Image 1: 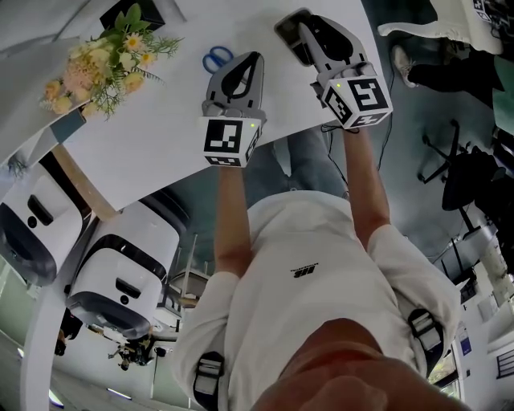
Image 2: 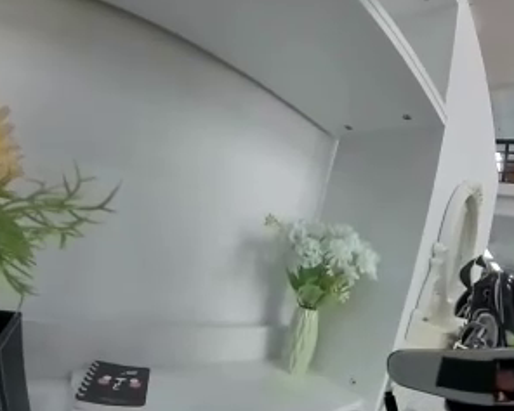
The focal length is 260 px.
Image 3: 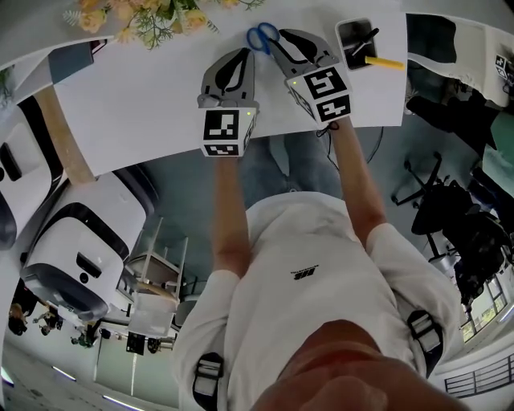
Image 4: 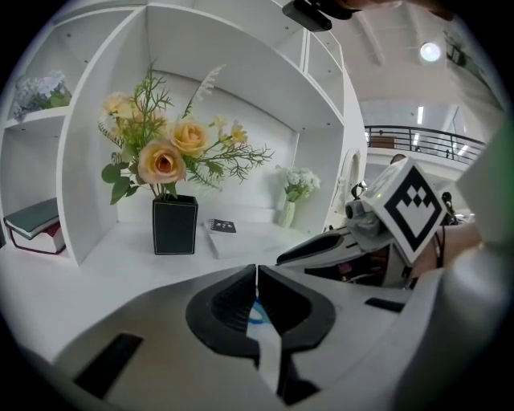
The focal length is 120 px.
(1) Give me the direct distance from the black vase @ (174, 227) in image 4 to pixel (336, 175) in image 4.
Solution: roughly 21.7 inches
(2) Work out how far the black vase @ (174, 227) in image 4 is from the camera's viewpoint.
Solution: roughly 8.5 inches
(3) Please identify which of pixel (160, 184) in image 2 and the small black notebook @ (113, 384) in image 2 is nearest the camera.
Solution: the small black notebook @ (113, 384) in image 2
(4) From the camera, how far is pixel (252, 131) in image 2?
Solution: roughly 19.4 inches
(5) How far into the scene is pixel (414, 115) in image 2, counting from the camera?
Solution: roughly 15.8 inches
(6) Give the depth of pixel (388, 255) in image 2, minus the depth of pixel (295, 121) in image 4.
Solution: -3.3 inches
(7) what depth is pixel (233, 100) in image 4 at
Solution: roughly 14.7 inches
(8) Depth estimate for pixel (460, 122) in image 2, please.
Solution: roughly 41.8 inches
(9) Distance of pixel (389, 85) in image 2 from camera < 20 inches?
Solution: yes
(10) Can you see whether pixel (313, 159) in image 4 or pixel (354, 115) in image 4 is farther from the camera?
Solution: pixel (354, 115) in image 4
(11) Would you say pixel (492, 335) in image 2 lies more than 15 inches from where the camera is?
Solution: yes
